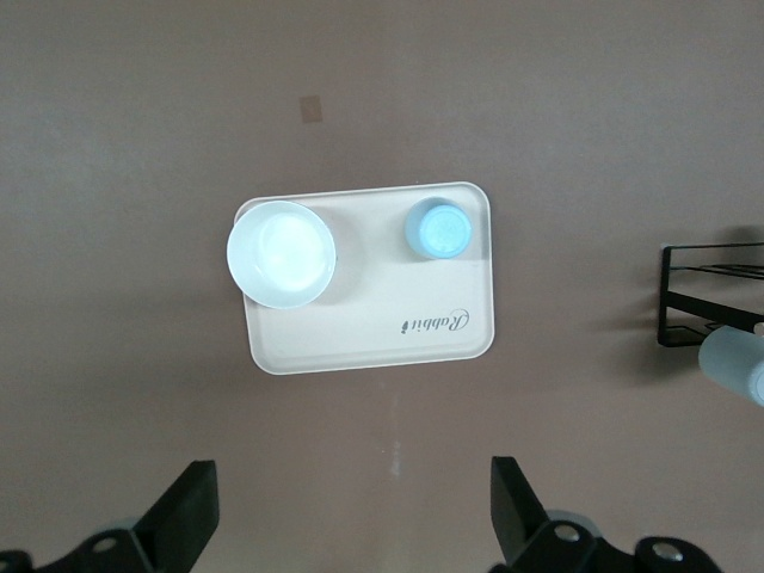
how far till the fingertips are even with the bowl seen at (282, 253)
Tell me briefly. 39.1 cm forward.
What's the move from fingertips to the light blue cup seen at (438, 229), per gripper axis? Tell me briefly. Go 6.4 cm right, 9.8 cm up and 32.4 cm forward.
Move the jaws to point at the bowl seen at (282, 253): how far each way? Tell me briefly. Roughly 11.3 cm left and 7.3 cm up.
